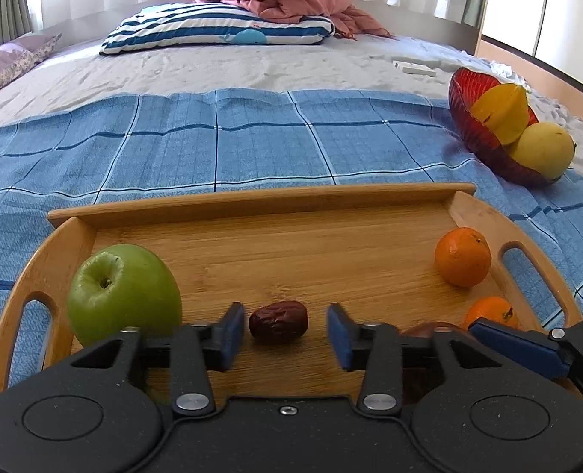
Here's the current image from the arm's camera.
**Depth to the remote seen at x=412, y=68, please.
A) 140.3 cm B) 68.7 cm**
B)

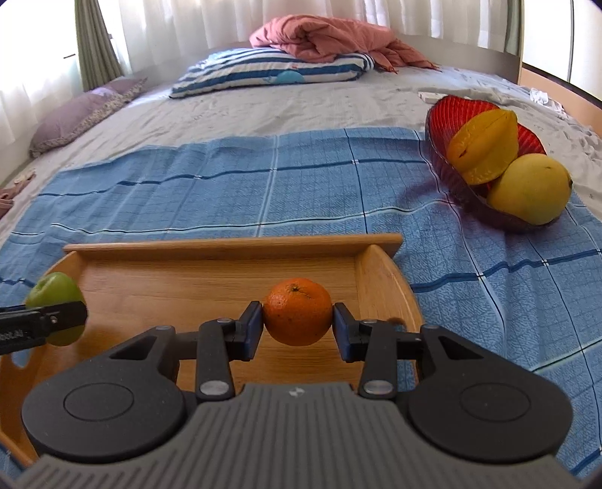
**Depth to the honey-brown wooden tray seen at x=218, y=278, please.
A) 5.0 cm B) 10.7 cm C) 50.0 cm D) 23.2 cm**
D)

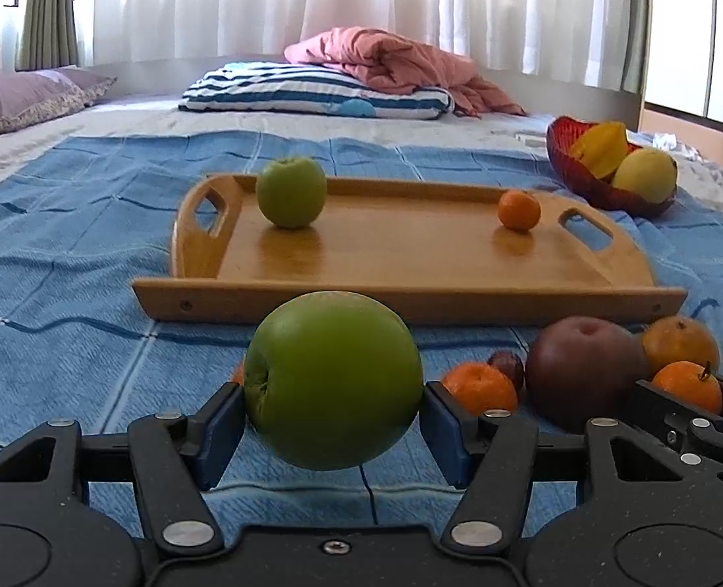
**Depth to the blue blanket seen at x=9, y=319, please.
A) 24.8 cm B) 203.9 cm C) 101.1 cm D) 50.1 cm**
A)

